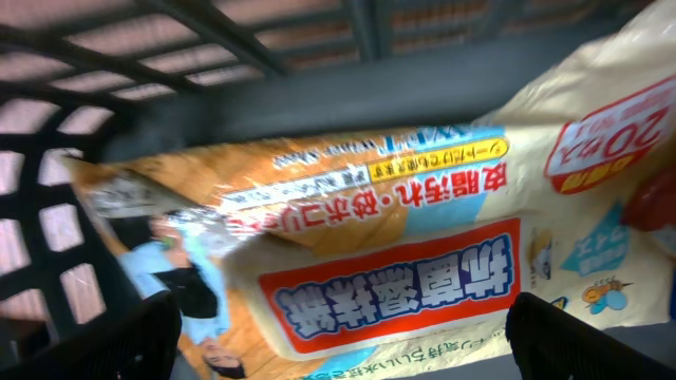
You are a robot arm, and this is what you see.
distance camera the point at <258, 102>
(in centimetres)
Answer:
~15.2 cm
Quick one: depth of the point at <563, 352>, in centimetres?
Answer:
~7.2 cm
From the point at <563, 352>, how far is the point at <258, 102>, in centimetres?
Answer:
~13.7 cm
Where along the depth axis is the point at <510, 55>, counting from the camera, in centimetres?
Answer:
~13.6 cm
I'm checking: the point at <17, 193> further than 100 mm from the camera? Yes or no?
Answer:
yes
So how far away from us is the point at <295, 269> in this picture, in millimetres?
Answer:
~124 mm
